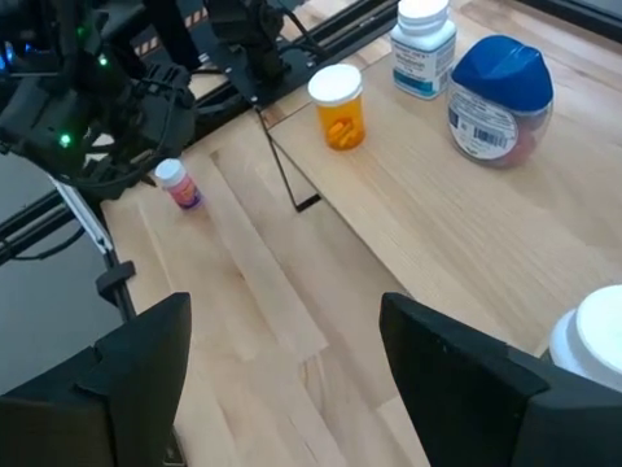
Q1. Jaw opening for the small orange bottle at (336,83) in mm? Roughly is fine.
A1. 37 millimetres

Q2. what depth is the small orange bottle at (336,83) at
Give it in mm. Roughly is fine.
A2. 354 millimetres

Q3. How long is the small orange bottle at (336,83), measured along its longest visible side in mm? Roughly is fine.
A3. 74 millimetres

